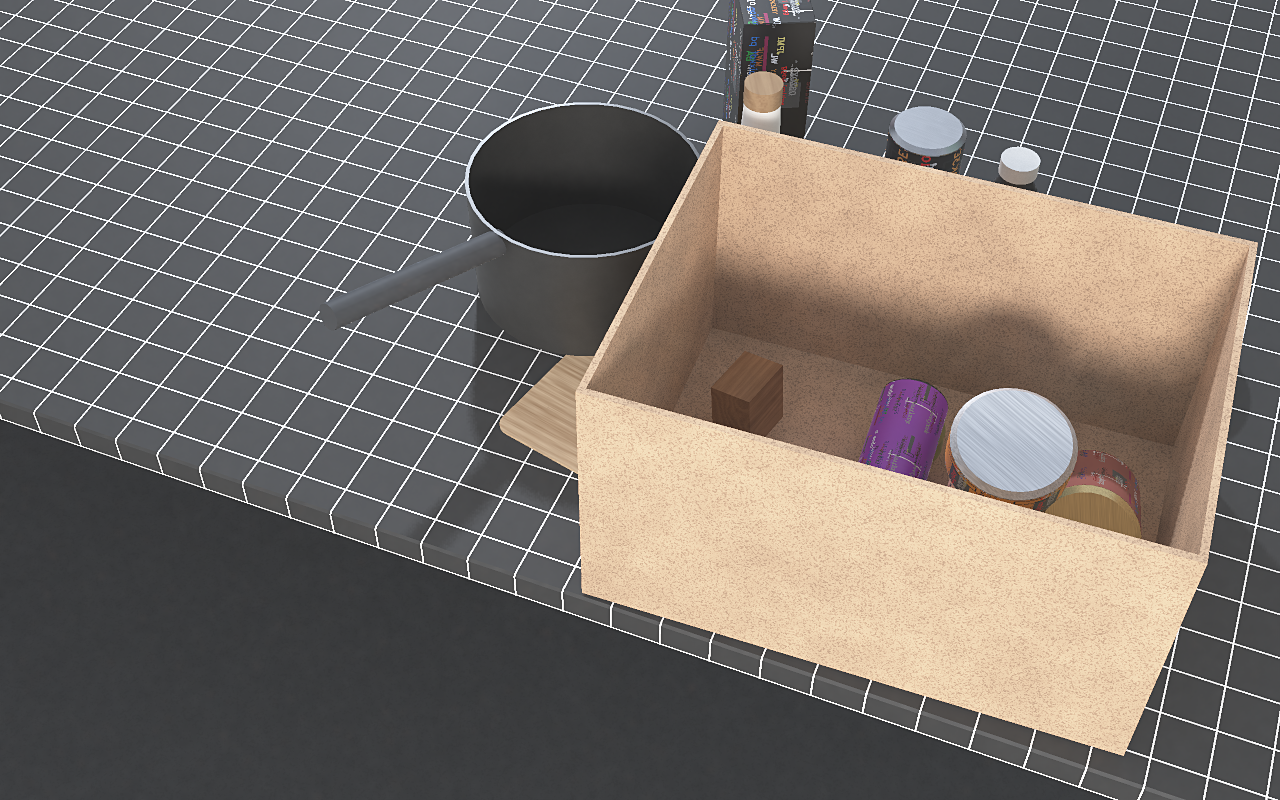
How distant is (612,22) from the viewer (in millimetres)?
1716

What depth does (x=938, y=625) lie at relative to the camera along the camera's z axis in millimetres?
1101

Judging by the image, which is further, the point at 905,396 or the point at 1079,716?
the point at 905,396

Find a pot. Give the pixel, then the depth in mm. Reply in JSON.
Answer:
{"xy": [553, 206], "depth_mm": 1507}

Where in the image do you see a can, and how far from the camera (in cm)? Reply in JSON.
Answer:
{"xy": [1012, 448], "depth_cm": 109.8}

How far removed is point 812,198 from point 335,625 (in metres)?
0.952

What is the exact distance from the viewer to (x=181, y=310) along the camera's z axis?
56.03 inches

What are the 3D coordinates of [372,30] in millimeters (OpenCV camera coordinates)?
(-277, -383, 1703)

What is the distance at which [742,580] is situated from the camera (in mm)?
1142

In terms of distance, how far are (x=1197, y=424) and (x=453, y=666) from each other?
1.007 m

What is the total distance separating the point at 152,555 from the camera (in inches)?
79.82

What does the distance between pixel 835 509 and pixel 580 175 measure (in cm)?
54.4

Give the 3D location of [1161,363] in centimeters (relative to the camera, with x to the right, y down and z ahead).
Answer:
(40.0, -2.8, 126.3)

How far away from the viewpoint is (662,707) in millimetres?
1887

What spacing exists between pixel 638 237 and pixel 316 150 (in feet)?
1.093

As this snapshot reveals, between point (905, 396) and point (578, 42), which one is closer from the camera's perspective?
point (905, 396)

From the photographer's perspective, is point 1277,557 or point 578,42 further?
point 578,42

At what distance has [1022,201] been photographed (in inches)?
47.25

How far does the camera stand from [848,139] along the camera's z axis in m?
1.588
